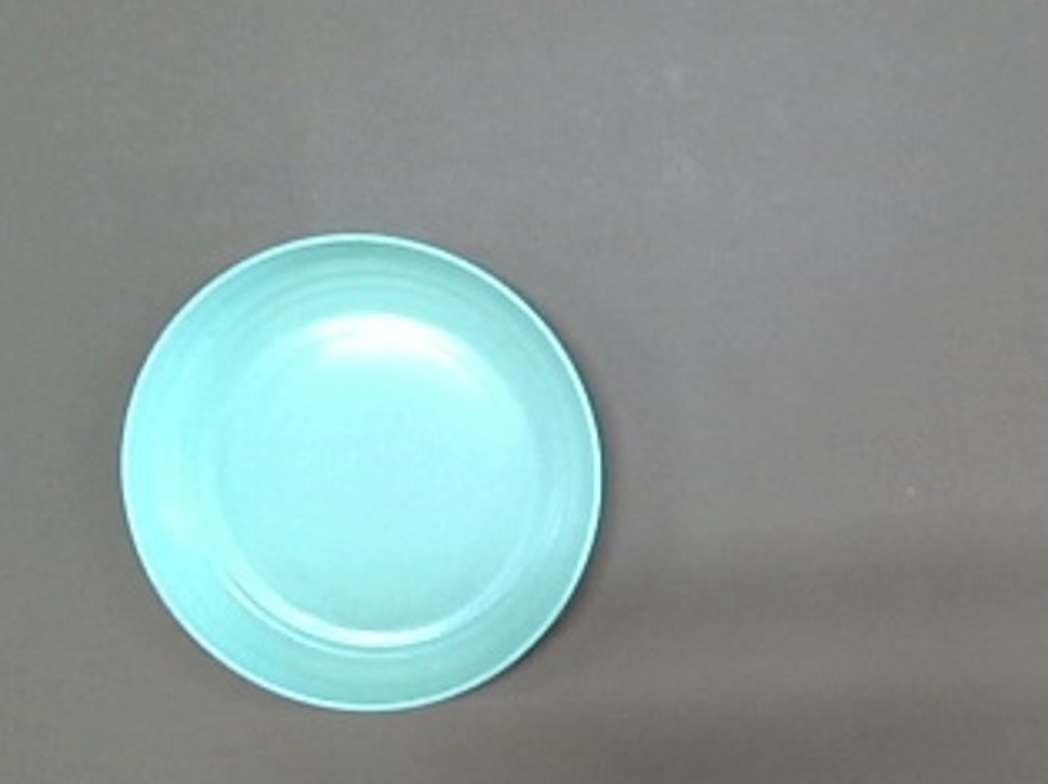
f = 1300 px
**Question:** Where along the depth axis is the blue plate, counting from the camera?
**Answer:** The image puts the blue plate at a depth of 55.2 centimetres.

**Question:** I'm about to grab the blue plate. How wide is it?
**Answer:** The real-world width of the blue plate is close to 19.8 centimetres.

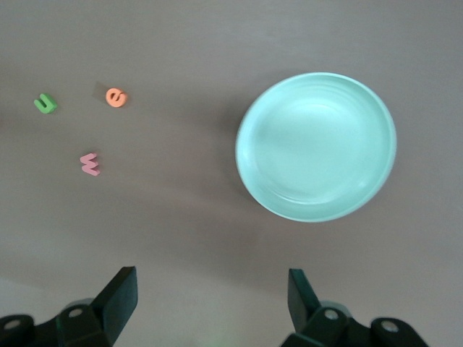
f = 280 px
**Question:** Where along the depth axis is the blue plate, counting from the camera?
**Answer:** The image puts the blue plate at a depth of 37.7 centimetres.

